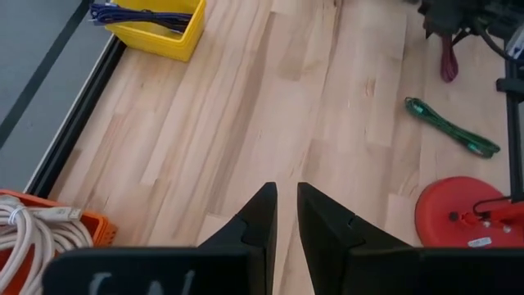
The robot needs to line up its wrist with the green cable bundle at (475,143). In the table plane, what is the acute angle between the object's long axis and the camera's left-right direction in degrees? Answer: 37 degrees
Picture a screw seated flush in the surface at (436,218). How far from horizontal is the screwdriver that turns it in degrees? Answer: 80 degrees
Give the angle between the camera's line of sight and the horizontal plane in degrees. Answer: 70 degrees
